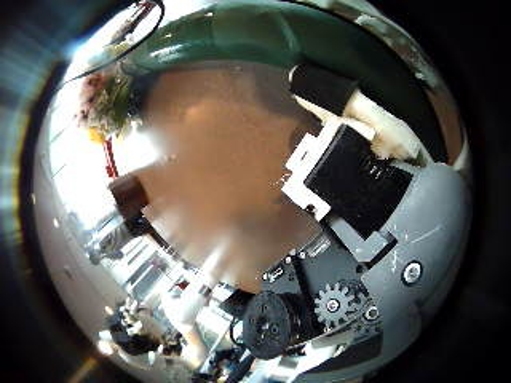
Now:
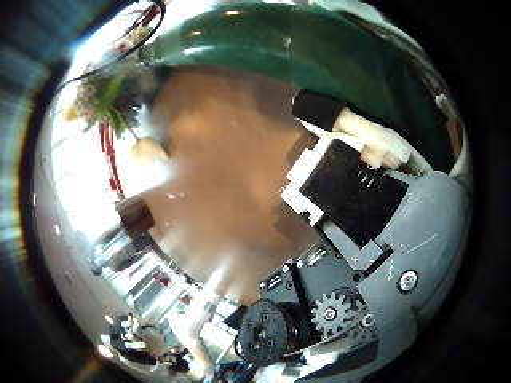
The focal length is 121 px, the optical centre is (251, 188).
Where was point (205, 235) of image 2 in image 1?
[200, 214]
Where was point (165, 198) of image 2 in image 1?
[159, 176]
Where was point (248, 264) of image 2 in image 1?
[246, 245]
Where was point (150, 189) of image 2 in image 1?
[145, 169]
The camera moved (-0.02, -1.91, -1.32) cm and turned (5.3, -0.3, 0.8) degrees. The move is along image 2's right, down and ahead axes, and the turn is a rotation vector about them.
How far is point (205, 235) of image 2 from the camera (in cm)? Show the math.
Match in image 1: (200, 214)
Lens distortion: small
Corrected for the turn = (200, 214) rotated by (-5.3, 0.3, -0.8) degrees = (200, 227)
Disparity in y = 227 - 235 = -8 px, too small to triangulate
Depth ≈ 17.2 cm
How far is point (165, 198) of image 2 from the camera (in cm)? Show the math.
Match in image 1: (159, 176)
Lens distortion: too large to triangulate
Depth ≈ 18.6 cm
